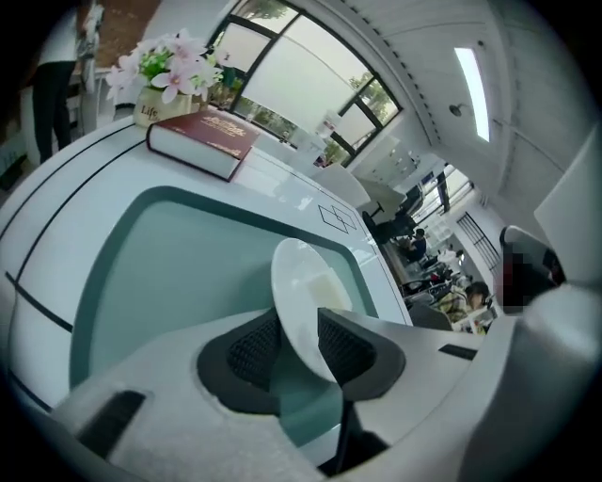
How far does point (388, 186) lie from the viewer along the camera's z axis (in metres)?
2.757

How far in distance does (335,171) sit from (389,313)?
0.908m

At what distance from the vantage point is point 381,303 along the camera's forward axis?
0.278 metres

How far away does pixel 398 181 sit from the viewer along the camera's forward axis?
2.658m

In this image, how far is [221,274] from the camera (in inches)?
4.96

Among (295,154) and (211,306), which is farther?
(295,154)

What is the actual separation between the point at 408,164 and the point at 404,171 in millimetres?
184

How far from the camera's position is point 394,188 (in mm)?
2884

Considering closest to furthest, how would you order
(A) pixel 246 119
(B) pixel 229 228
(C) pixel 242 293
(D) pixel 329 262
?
(C) pixel 242 293, (B) pixel 229 228, (D) pixel 329 262, (A) pixel 246 119

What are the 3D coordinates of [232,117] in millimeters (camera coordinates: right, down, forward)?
(-1126, -2022, 1788)

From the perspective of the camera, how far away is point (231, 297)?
0.391 ft

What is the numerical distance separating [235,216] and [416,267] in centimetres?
457.0

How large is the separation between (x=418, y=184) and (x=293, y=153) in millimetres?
3551

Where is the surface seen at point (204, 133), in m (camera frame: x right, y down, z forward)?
(-0.158, -0.174, 0.174)

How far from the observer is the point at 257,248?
17.2 cm

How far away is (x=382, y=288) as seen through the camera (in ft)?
1.058

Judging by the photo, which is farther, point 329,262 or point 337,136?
point 337,136

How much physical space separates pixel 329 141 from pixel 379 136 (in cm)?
111.0

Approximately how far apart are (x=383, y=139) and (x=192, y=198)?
3.426 meters

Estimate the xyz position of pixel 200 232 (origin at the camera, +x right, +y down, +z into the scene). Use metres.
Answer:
(-0.109, -0.007, 0.136)

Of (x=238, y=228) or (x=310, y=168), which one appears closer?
(x=238, y=228)

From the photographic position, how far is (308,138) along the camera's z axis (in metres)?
2.028

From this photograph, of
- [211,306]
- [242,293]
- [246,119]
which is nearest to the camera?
[211,306]
